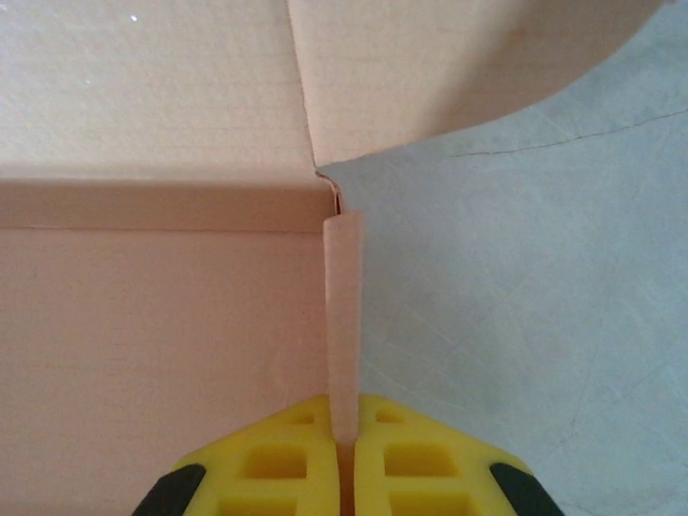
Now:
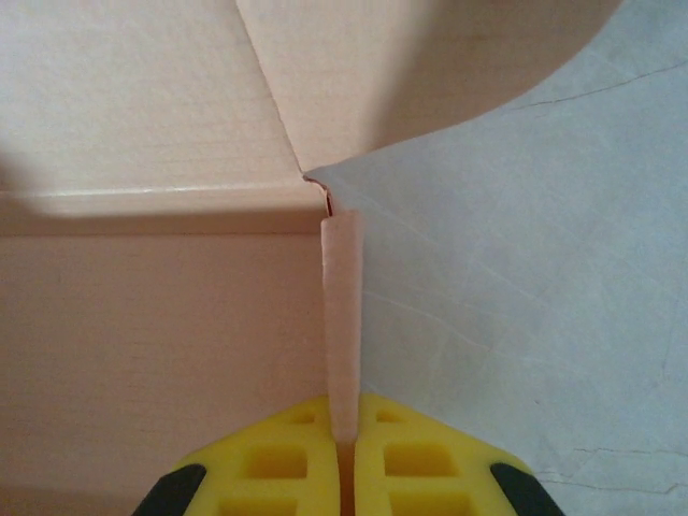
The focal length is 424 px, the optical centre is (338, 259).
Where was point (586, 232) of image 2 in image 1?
[511, 286]
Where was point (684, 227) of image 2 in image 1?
[605, 291]
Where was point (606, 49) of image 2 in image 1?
[548, 107]
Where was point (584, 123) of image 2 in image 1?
[520, 177]
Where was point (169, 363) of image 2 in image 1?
[93, 372]
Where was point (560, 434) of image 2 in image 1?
hidden
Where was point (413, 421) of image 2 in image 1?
on the gripper
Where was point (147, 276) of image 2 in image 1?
[79, 284]
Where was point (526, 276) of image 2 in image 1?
[449, 322]
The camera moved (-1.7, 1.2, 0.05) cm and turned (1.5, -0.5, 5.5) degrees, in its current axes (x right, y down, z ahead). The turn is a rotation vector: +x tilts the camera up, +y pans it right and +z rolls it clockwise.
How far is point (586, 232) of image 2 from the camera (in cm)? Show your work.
Match in image 1: (511, 286)
Lens distortion: small
With the camera's turn undone = (511, 286) rotated by (-1.5, 0.5, -5.5) degrees = (518, 280)
Shift in x = 518 - 586 = -68 px
Pixels from centre = 518 - 338 = 180 px
Depth = (focal length * move right - pixels from centre * move ahead) / shift = (424 * (-1.7) - 180 * 0.05) / (-68) = (-720.8 - 9) / (-68) = -729.8 / (-68) = 10.7 cm
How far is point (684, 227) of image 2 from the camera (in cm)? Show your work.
Match in image 1: (605, 291)
Lens distortion: small
With the camera's turn undone = (605, 291) rotated by (-1.5, 0.5, -5.5) degrees = (613, 276)
Shift in x = 613 - 684 = -71 px
Pixels from centre = 613 - 338 = 275 px
Depth = (focal length * move right - pixels from centre * move ahead) / shift = (424 * (-1.7) - 275 * 0.05) / (-71) = (-720.8 - 13.75) / (-71) = -734.55 / (-71) = 10.3 cm
